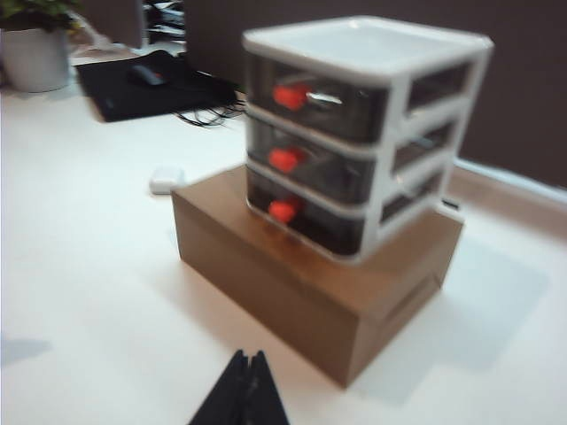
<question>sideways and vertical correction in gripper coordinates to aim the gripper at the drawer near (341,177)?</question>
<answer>To line the gripper up with the drawer near (341,177) in its own frame, it should move 4.2 cm to the right and 4.7 cm down.</answer>
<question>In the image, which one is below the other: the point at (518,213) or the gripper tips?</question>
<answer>In the image, the gripper tips are below the point at (518,213).</answer>
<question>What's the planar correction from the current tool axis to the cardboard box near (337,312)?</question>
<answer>Aligning the claw with the cardboard box near (337,312) in gripper coordinates takes 4.2 cm to the right and 13.4 cm down.</answer>
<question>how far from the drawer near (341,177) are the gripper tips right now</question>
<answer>It measures 20.4 cm.</answer>
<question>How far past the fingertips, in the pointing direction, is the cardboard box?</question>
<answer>15.0 cm from the fingertips.</answer>
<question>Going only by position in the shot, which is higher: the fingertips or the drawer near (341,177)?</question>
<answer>The drawer near (341,177) is higher in the shot.</answer>
